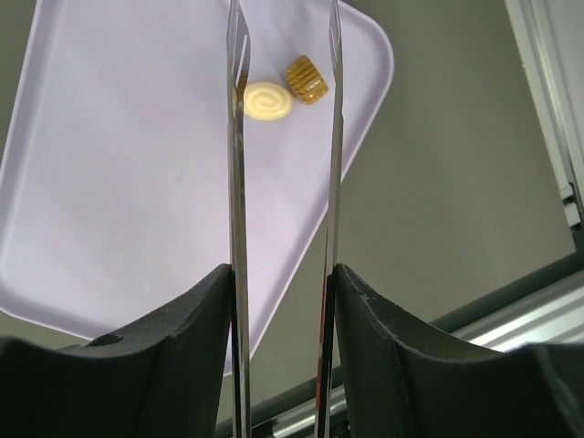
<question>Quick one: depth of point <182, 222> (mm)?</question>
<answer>About 276 millimetres from the camera.</answer>
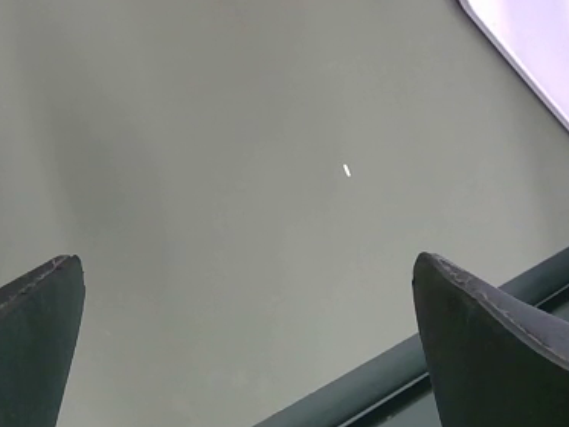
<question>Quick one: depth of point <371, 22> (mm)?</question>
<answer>About 377 millimetres from the camera.</answer>
